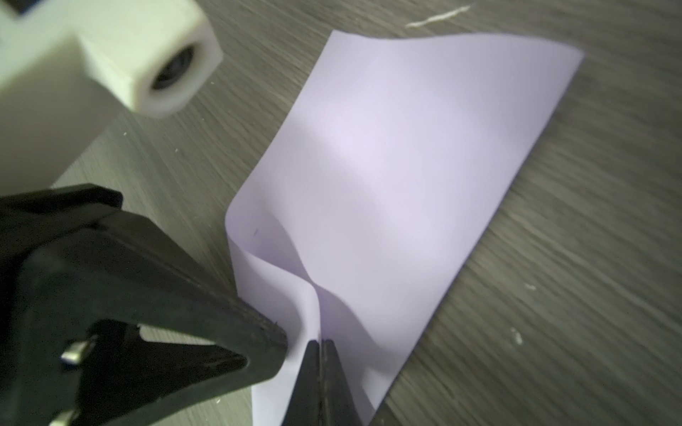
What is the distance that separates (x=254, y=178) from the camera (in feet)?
0.408

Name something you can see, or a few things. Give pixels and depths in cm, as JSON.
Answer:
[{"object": "lilac sheet", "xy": [387, 165], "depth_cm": 9.4}, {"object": "bench", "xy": [590, 257], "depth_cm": 6.9}]

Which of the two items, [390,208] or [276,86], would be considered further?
[276,86]

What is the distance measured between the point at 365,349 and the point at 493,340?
43mm

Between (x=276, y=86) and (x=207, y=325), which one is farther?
(x=276, y=86)

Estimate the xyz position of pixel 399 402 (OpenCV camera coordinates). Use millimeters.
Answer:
(26, 62, 84)

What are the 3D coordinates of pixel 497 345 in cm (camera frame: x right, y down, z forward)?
(5.4, 3.8, 7.5)

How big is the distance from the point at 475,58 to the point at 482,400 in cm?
10.9

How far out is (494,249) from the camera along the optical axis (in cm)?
7.8

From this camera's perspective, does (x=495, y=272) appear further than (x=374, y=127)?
No

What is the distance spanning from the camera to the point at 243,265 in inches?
4.68

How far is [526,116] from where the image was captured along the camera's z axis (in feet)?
0.257

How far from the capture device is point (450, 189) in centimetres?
8.5

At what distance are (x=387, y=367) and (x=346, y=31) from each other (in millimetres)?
136

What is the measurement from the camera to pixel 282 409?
102mm

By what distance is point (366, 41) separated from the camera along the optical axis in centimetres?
10.7

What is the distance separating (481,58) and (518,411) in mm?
109

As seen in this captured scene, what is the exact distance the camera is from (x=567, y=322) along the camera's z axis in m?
0.069
